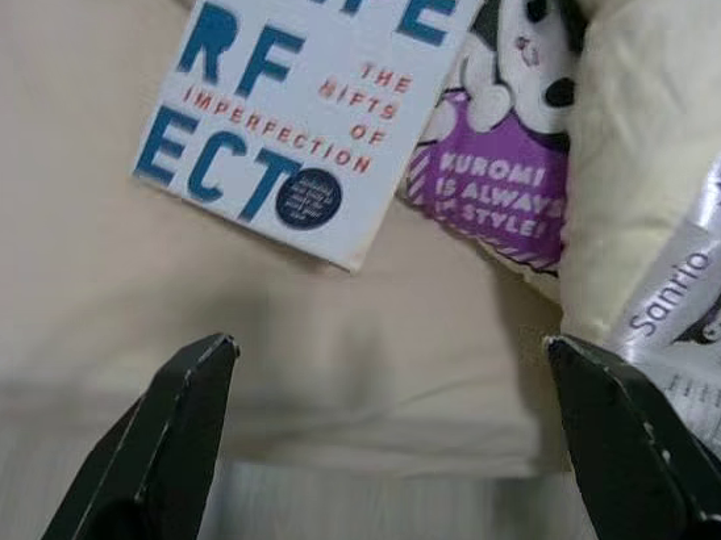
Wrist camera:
Operator: Give the depth of point <4, 255> relative to the camera.
Robot: ~0.280 meters
Operator: Which is the more distant of point <517, 59> and point <625, 266>?
Robot: point <517, 59>
Operator: Can you tell if point <424, 96> is closer to the camera than point <413, 168>?
Robot: yes
Operator: Checking: how far is point <198, 231> from my camera right now?
Robot: ~0.306 meters
Operator: How far does the camera sit from point <691, 331>?
Robot: ~0.240 meters
